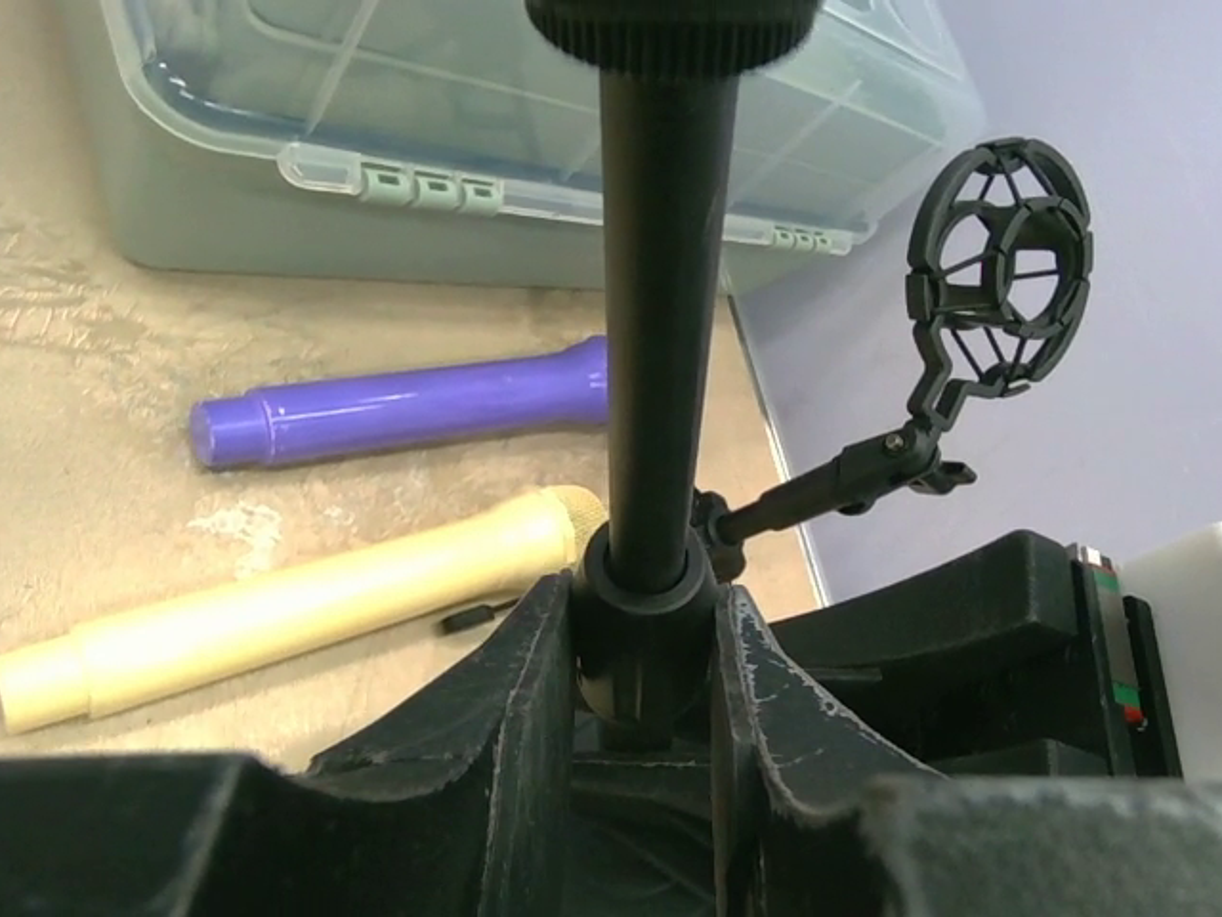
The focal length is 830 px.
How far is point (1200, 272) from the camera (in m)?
0.45
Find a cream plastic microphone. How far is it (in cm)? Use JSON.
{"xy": [144, 654], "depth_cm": 26.6}
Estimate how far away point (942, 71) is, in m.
0.44
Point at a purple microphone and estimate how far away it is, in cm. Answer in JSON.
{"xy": [329, 419], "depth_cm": 33.5}
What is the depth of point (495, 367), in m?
0.40
